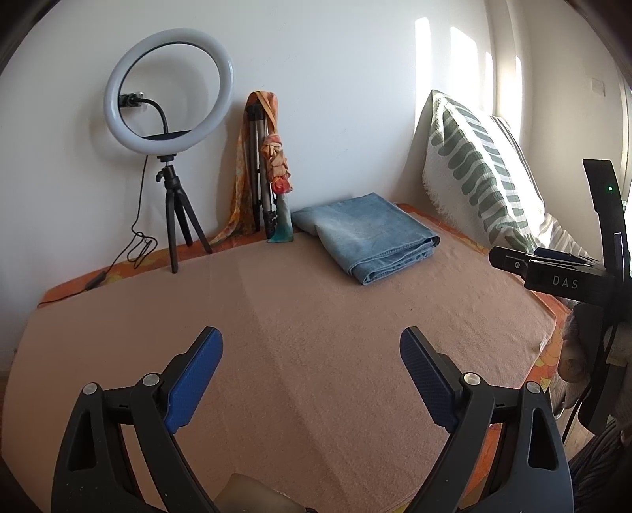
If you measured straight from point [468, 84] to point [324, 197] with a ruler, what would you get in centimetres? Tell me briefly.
They're about 74.2 centimeters apart.

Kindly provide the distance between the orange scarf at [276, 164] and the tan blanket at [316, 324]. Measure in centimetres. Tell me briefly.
I'd say 28.4 centimeters.

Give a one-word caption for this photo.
Workspace

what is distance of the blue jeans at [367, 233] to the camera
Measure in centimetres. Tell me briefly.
Estimated at 46.8 centimeters.

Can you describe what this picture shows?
Two black gripper jaws reach over a tan cloth-covered surface holding folded denim, a ring light on a tripod, and a folded stand draped with an orange scarf, with a patterned pillow and another handheld device at the right.

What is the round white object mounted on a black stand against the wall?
A ring light

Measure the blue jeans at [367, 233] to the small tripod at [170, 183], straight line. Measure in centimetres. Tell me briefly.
I'd say 38.0 centimeters.

